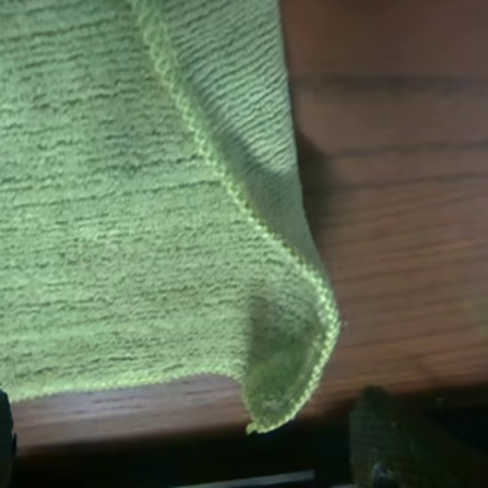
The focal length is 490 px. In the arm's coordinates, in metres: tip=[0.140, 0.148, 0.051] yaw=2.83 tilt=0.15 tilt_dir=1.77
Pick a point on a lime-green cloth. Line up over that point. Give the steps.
Lime-green cloth: at (2, 209)
Where the gripper would land: (161, 245)
Offset right in the image ≈ -0.046 m
Offset up in the image ≈ 0.015 m
Image right, in the arm's axes = (cos(yaw), sin(yaw)) = (cos(2.83), sin(2.83)) = (-0.952, 0.307)
Image up, in the arm's axes = (-sin(yaw), cos(yaw)) = (-0.307, -0.952)
Move = offset right × image right + offset up × image up = -0.046 × (-0.952, 0.307) + 0.015 × (-0.307, -0.952) = (0.039, -0.028) m
New position = tip + move = (0.140, 0.148) + (0.039, -0.028) = (0.179, 0.120) m
Distance to move = √(0.039² + (-0.028)²) = 0.048 m
Lined up to begin with (within 0.02 m)? 0.048 ≥ 0.02, so no
